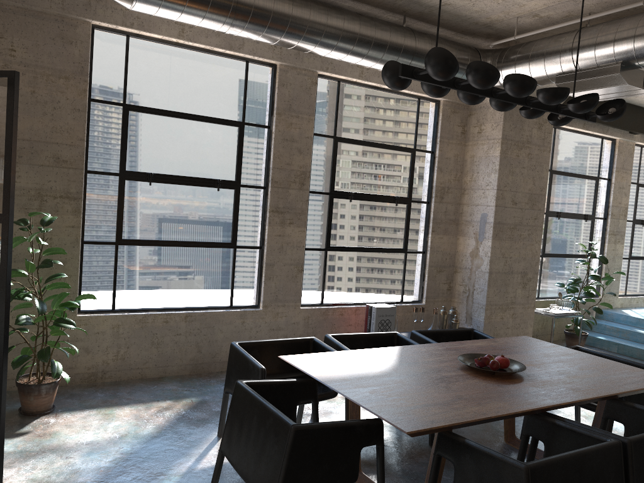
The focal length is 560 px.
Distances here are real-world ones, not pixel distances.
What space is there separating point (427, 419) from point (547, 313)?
5.27 meters

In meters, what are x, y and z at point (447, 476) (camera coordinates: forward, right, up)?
(3.74, 0.84, -1.58)

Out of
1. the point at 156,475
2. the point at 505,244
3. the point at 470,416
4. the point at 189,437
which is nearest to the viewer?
the point at 470,416

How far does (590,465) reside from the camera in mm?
2515

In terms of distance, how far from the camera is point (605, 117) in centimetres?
378

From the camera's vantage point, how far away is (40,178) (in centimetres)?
466

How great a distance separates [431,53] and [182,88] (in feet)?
9.89

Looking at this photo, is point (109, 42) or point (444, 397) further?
point (109, 42)

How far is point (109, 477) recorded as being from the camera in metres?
3.39

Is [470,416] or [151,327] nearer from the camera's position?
[470,416]

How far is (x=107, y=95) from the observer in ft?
16.2

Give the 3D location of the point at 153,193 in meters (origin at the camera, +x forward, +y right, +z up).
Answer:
(5.22, -1.57, 0.45)

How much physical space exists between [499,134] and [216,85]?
3.37m

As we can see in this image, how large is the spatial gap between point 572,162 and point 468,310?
3121 millimetres

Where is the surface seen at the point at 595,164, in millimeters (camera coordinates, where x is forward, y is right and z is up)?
(8627, 4227, 1192)

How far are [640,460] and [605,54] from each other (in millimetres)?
3726

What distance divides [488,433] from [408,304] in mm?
2494

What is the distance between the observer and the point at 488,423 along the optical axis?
15.6 feet

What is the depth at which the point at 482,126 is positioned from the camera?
6875 mm

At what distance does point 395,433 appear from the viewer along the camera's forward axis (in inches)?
173

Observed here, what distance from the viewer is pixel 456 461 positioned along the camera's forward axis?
2.63 meters

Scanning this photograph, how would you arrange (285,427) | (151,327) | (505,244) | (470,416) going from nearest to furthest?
1. (285,427)
2. (470,416)
3. (151,327)
4. (505,244)

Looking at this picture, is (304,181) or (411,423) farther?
(304,181)
